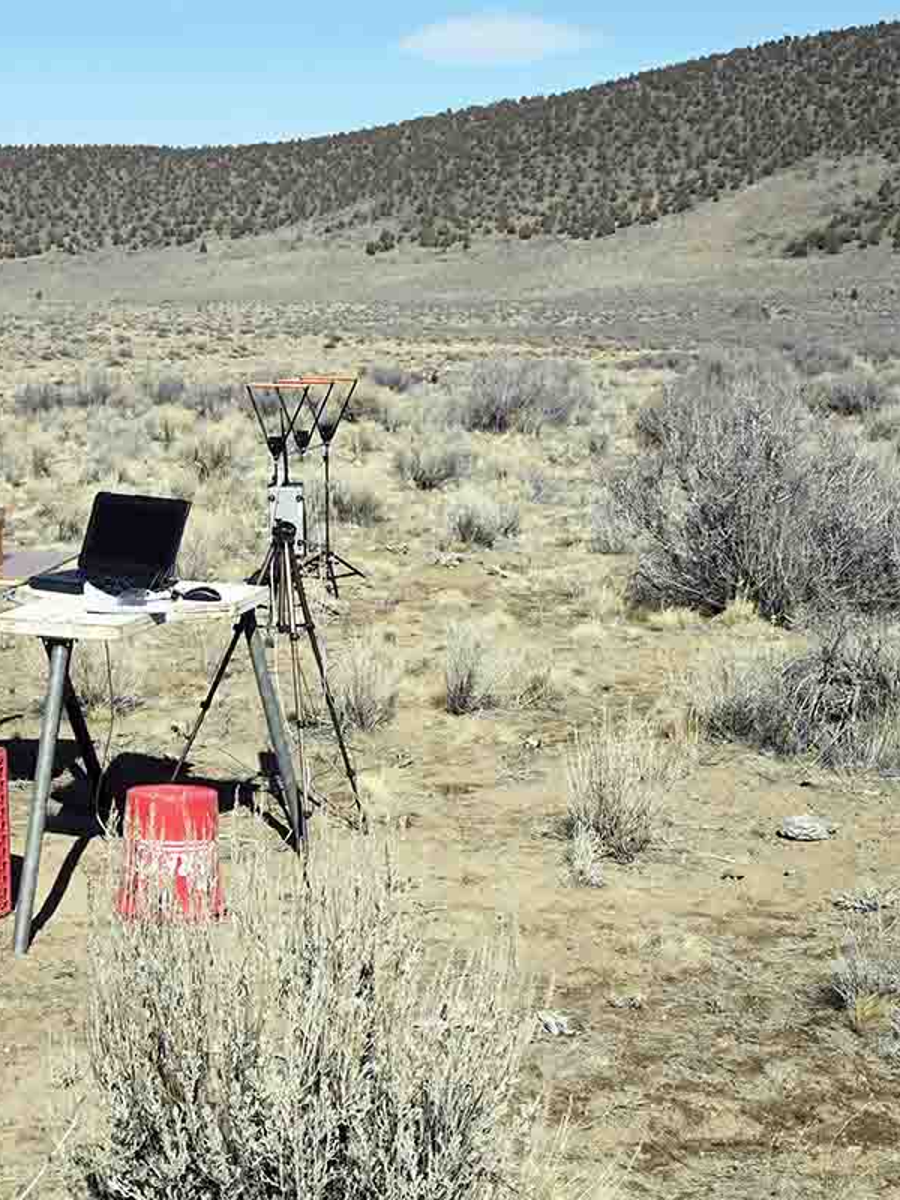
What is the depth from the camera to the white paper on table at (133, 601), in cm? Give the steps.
Edge pixels: (82, 597), (172, 606)
Physical span across the view ≈ 33.2 cm
Apparent span = sqrt((172 - 82)^2 + (606 - 597)^2) = 90 px
Focal length ≈ 1520 px
Distance from the camera = focal length * physical span / apparent span = 1520 * 33.2 / 90 = 560.7 cm
